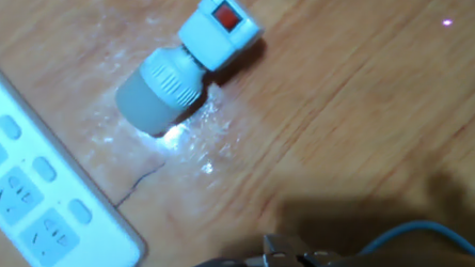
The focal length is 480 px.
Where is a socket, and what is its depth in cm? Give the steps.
Pixel: (14, 194)
Endpoints: (0, 179), (28, 212)
Apparent span = √((28 - 0)² + (212 - 179)²) = 43 px
Real span ≈ 3.4 cm
Depth = focal length × real span / apparent span = 480 × 3.4 / 43 = 38.0 cm
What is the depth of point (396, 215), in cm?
39.5
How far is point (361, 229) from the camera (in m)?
0.40
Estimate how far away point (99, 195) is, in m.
0.39
